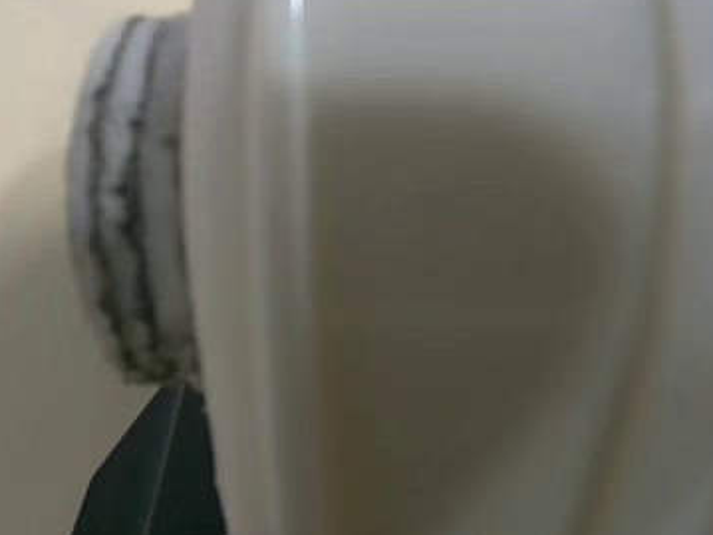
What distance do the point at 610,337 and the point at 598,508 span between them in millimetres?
15

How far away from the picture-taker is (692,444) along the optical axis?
6.4 centimetres

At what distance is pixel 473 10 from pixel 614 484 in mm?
40

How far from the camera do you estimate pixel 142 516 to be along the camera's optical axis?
6.5cm

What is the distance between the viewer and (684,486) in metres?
0.065

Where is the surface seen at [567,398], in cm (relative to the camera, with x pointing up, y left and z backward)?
(-1.1, -1.7, -6.4)

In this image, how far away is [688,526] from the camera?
6.6 centimetres

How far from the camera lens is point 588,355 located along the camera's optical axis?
0.063 m

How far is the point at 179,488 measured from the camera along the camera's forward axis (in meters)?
0.067

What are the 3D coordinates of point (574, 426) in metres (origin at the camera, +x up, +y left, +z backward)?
(-0.013, -0.018, -0.065)

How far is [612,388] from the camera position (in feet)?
0.209

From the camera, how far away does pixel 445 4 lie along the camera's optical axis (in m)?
0.061

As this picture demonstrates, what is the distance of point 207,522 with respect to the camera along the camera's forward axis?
0.065 meters

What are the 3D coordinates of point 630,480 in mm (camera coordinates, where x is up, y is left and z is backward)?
(-18, -23, -65)
